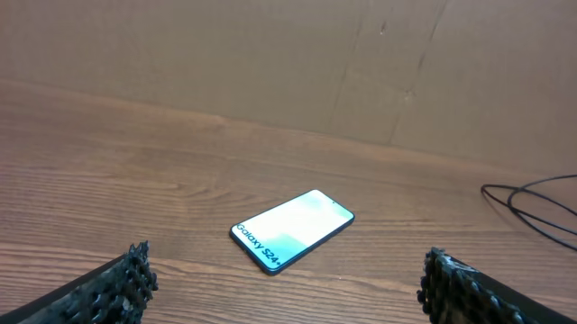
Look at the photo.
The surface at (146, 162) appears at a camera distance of 0.413m.
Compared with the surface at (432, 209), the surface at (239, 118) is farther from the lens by 0.147m.
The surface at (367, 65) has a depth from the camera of 0.578m.
